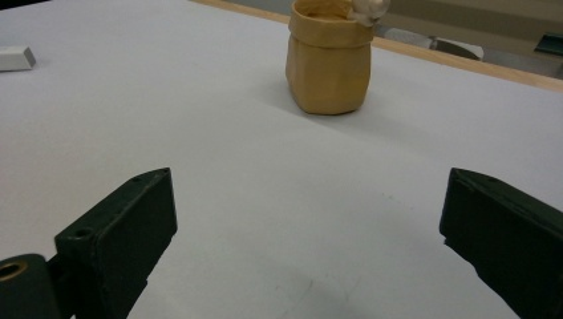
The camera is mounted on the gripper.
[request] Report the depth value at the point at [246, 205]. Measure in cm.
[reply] I'd say 18.0cm.
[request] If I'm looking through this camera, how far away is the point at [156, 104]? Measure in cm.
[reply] Roughly 26.2cm from the viewpoint.
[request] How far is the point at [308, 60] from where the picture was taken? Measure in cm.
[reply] Its depth is about 22.7cm.
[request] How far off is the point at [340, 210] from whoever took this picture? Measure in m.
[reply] The camera is 0.178m from the point at [340, 210].
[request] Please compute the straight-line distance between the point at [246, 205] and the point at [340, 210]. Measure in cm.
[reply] Approximately 5.8cm.
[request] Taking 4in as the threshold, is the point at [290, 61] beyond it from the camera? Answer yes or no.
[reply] Yes
